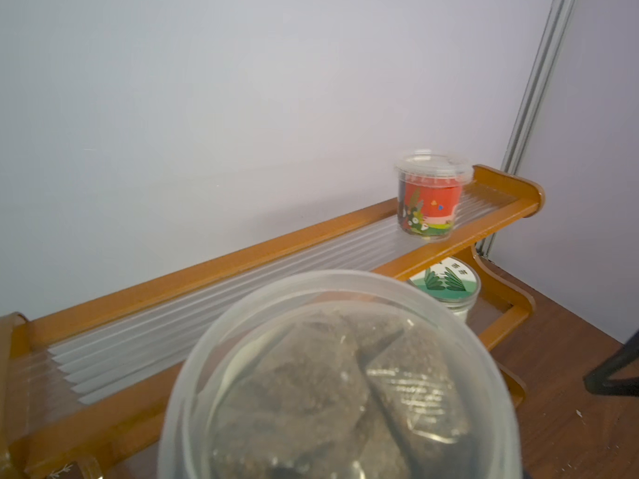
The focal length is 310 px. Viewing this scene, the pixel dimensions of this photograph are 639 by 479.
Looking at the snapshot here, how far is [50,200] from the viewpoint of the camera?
36.5 cm

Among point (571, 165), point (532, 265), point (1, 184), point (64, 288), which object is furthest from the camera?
point (532, 265)

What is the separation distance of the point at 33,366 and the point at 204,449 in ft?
0.558

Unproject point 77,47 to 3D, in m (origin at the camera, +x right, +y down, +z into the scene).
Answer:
(-0.225, -0.169, 0.324)

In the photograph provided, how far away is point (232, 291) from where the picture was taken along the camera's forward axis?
0.790ft

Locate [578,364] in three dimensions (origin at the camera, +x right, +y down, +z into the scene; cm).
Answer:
(45.2, 20.4, 50.5)

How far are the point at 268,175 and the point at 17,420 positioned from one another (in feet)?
1.192

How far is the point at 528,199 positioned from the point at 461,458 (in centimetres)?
36.5

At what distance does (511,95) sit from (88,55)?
70.1cm

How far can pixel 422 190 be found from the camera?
267 mm

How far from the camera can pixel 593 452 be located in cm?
39.4

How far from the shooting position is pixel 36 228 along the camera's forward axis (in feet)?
1.217

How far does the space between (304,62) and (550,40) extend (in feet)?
1.694

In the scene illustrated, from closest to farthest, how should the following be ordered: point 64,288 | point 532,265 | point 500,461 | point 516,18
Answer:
point 500,461 → point 64,288 → point 516,18 → point 532,265

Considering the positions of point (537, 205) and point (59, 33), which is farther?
point (537, 205)

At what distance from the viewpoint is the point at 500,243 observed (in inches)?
30.89

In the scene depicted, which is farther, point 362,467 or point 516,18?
point 516,18

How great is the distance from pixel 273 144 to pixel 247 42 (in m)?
0.115

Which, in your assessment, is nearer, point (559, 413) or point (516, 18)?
point (559, 413)

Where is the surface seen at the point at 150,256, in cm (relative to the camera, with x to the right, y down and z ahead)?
(-22.5, 2.3, 44.3)

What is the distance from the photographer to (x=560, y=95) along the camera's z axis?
60.7 centimetres

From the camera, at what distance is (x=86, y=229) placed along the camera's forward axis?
0.393 m

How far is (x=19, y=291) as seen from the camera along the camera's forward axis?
391mm
